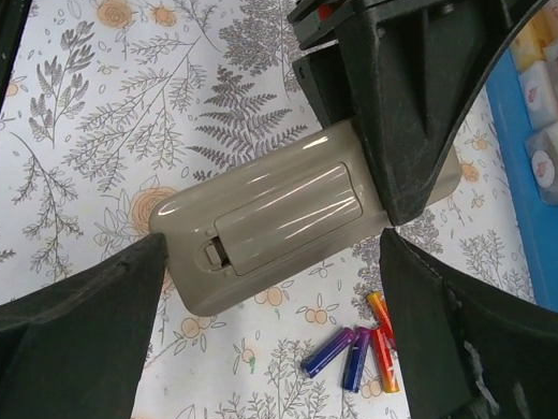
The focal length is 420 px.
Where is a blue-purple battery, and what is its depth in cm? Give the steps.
Pixel: (357, 355)
Endpoints: (349, 390), (363, 328)
Size in the image = √((363 - 349)² + (390 - 328)²) = 64 px
Real size ≈ 4.1 cm
Depth = focal length × real size / size in the image = 420 × 4.1 / 64 = 26.9 cm
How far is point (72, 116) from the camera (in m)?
0.302
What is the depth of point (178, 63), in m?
0.343
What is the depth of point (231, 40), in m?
0.366
